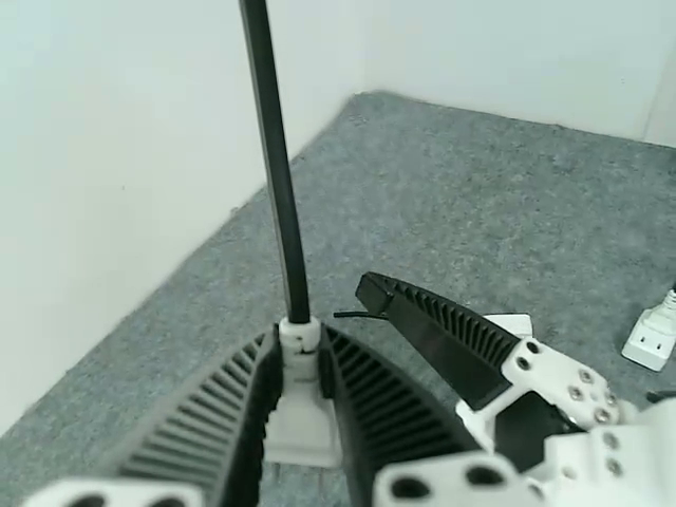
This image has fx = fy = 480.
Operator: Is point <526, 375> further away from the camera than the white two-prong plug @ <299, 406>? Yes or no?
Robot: Yes.
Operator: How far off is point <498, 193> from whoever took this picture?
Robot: About 56.7 cm.
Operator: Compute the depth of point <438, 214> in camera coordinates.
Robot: About 56.0 cm.
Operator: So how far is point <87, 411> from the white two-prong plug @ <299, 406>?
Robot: About 41.8 cm.
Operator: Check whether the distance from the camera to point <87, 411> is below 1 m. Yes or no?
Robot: Yes.
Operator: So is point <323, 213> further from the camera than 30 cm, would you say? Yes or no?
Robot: Yes.
